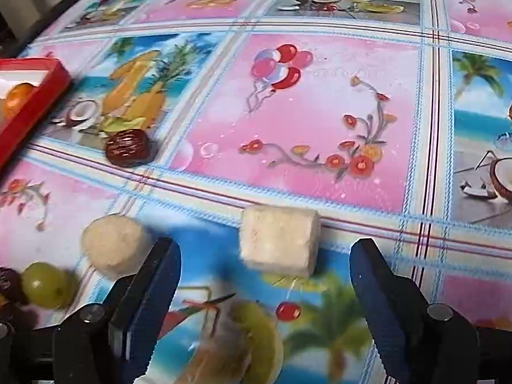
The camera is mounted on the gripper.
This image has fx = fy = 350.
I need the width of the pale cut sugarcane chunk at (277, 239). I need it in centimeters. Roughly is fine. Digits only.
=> 3
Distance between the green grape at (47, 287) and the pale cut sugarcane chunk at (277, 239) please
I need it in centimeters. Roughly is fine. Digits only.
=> 11
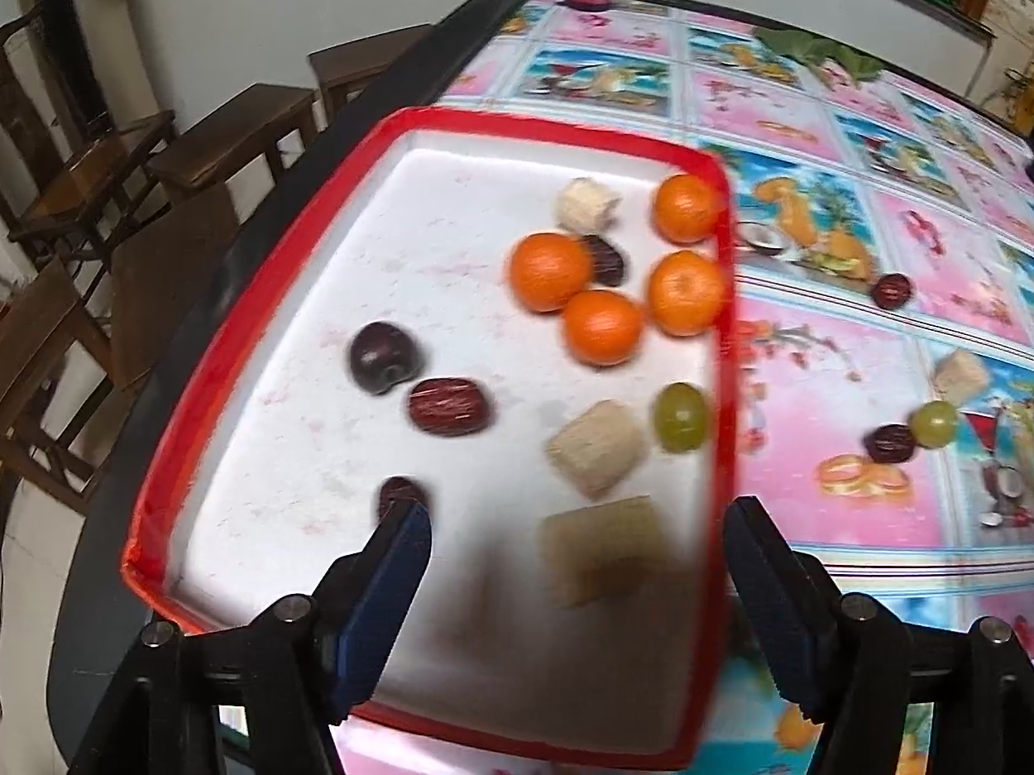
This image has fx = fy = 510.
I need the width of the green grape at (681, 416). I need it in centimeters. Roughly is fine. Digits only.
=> 2
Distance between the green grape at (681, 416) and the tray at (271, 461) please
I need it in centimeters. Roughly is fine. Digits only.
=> 16
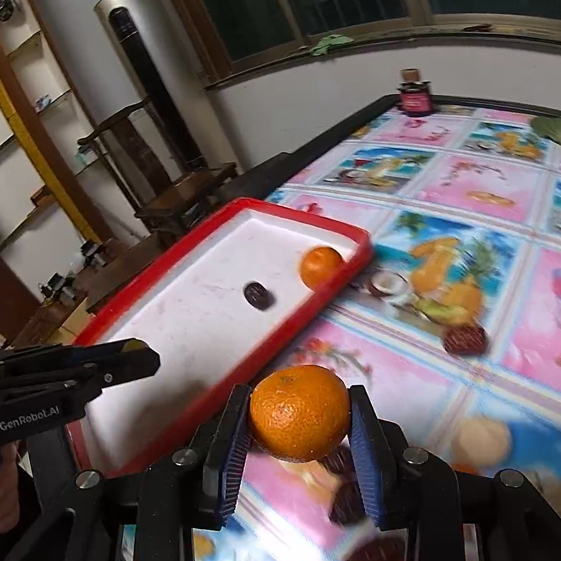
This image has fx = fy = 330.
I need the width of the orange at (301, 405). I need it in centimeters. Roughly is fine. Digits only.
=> 3
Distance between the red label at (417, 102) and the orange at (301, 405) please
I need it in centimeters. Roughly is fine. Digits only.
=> 58
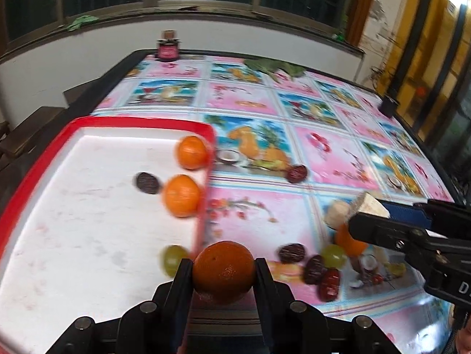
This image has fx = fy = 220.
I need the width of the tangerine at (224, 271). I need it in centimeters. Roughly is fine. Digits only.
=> 3
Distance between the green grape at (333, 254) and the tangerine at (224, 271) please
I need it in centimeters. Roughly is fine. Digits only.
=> 12
